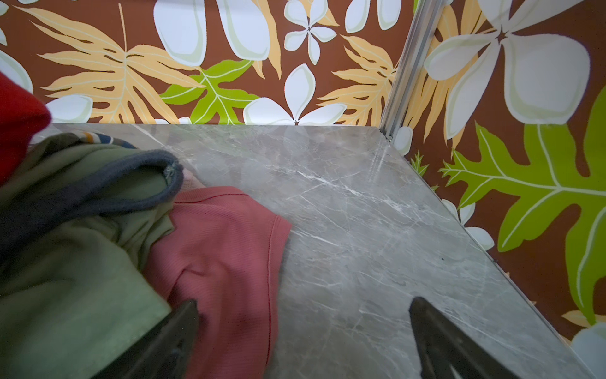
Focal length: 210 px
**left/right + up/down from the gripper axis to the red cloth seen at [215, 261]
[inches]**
Left: 2.4in, down: 1.0in

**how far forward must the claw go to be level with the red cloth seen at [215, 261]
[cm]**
5.3cm

